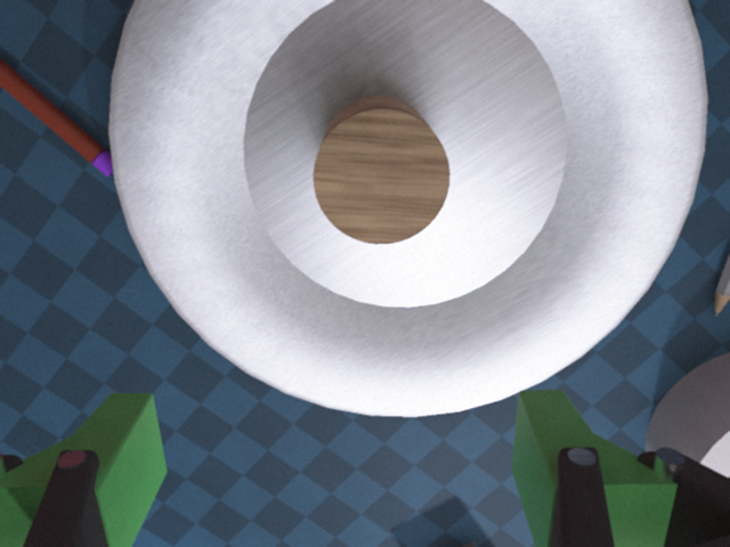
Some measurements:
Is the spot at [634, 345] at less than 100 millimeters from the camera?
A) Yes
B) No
B)
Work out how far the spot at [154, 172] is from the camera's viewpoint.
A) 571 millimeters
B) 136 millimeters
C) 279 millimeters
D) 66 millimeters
C)
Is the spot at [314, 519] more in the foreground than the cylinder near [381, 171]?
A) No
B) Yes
A)
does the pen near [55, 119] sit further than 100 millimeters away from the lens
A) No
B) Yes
B)
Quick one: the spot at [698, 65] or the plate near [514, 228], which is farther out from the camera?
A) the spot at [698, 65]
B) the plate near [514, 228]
B)
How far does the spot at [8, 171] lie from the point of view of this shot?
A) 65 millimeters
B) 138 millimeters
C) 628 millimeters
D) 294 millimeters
D)
